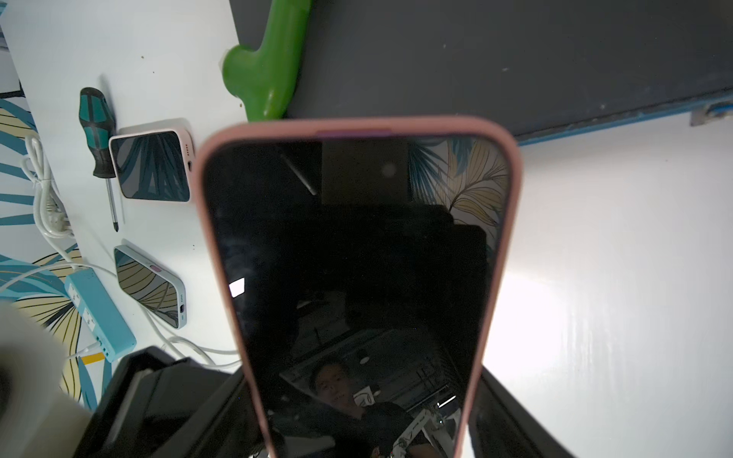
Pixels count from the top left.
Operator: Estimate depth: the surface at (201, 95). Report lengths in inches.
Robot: The depth is 10.0 in.
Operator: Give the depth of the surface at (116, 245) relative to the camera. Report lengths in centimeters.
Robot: It's about 40.6 cm away.
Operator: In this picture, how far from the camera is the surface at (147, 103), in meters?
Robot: 0.293 m.
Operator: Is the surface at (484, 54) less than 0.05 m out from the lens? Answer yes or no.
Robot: no
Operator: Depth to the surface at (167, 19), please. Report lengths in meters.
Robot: Around 0.251 m.
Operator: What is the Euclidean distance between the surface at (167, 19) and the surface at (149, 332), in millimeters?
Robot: Approximately 423 mm.
